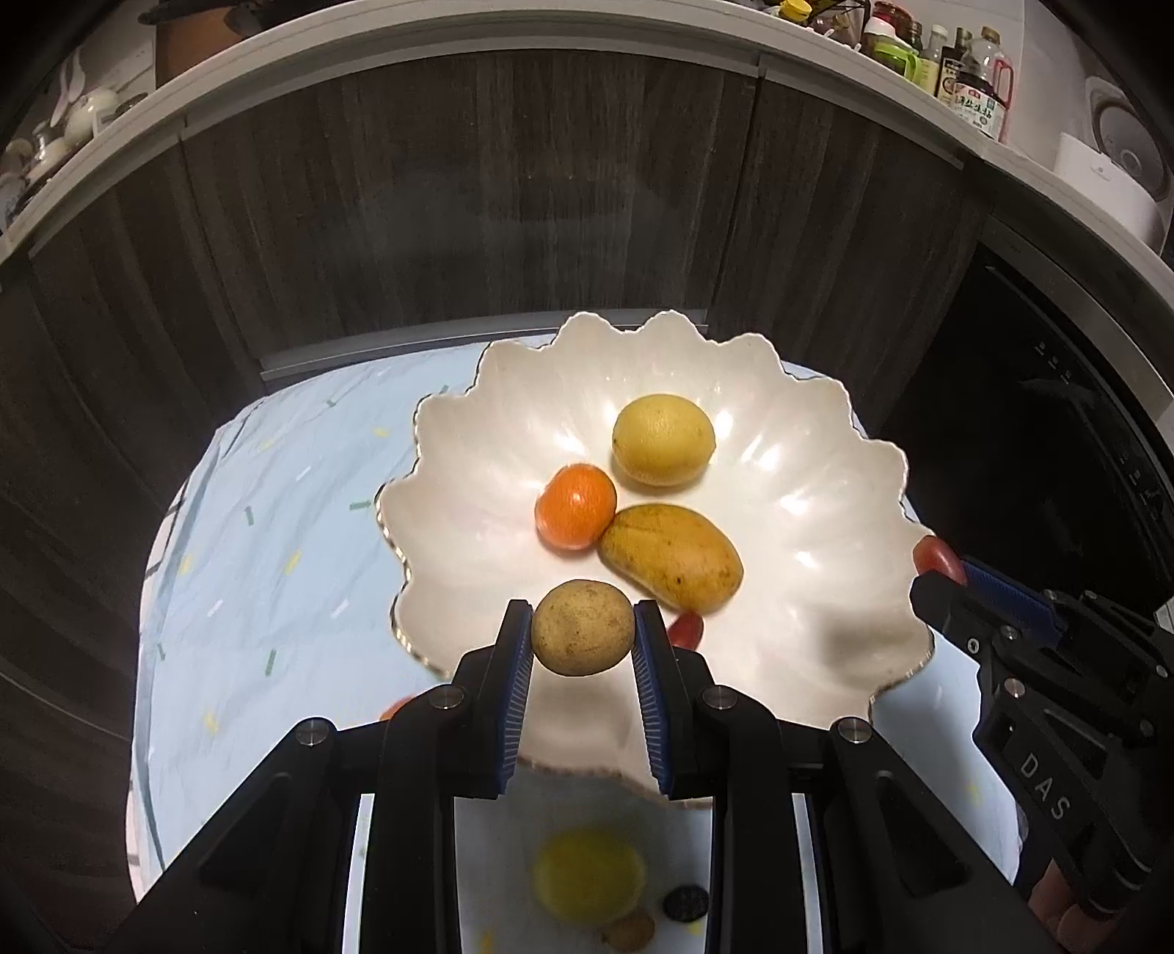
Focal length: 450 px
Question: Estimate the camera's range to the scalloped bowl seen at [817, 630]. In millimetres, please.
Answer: It's 217 mm away.

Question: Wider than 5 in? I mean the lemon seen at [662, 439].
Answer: no

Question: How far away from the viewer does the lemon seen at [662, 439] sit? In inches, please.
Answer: The depth is 9.5 in.

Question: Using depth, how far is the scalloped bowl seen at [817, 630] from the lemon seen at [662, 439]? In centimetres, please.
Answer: They're about 13.8 cm apart.

